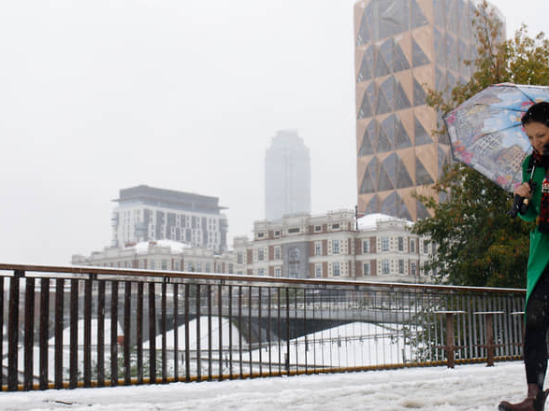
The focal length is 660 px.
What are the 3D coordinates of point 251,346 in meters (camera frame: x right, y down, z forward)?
(-0.25, 1.52, 7.04)

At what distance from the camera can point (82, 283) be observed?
5857 mm

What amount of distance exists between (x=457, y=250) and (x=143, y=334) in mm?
16557

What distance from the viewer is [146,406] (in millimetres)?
4445

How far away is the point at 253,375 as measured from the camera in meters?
6.84

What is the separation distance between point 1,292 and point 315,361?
3.80 metres

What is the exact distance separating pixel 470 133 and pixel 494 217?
14.8 metres

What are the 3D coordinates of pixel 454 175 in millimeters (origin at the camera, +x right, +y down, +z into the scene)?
(5524, -931, 20166)

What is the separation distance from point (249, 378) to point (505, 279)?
1309 cm

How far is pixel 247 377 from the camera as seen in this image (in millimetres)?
6763

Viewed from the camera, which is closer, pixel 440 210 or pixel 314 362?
pixel 314 362

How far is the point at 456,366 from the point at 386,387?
3.84 meters

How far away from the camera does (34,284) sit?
5571 millimetres

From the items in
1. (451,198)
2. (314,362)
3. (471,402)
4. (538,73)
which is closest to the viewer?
(471,402)

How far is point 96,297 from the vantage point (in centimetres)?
594

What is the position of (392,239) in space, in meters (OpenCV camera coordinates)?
(14.34, 4.17, 79.59)

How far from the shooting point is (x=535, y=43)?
19898 millimetres

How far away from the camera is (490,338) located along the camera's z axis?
9198 mm

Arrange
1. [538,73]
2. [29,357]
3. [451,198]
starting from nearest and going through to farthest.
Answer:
[29,357] < [538,73] < [451,198]

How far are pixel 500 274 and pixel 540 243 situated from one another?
15.1 meters

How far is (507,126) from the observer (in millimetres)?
4640

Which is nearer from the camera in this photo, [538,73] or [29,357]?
[29,357]
